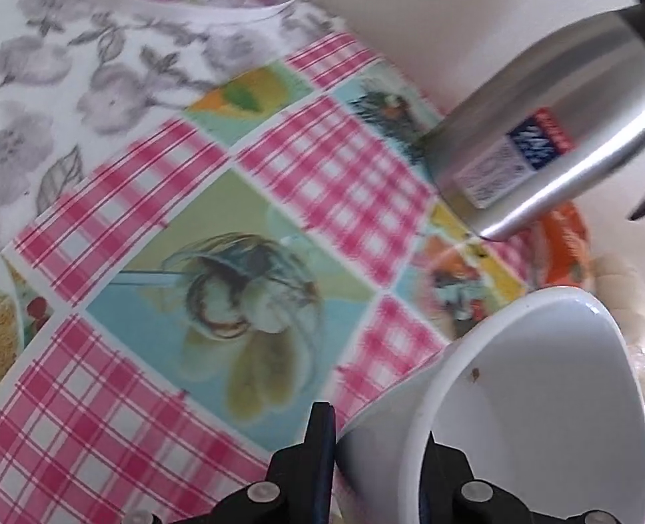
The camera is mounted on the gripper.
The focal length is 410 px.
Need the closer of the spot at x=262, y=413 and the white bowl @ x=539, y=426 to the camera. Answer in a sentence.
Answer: The white bowl @ x=539, y=426 is nearer.
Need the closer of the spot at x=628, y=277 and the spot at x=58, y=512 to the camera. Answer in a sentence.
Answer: The spot at x=58, y=512 is nearer.
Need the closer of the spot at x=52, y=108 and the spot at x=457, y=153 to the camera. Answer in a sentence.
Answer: The spot at x=52, y=108 is nearer.
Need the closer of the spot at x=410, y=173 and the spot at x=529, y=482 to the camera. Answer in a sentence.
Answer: The spot at x=529, y=482 is nearer.
